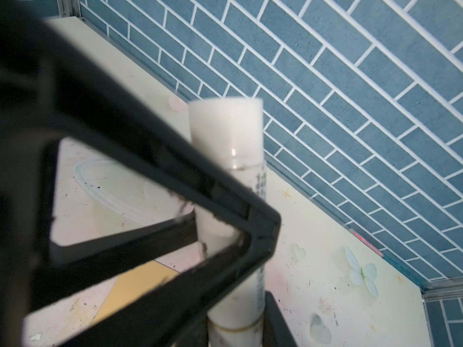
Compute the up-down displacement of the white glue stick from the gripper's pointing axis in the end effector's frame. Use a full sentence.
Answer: The TCP, moving up or down in the tool frame to center on the white glue stick, needs to go 3.0 inches up.
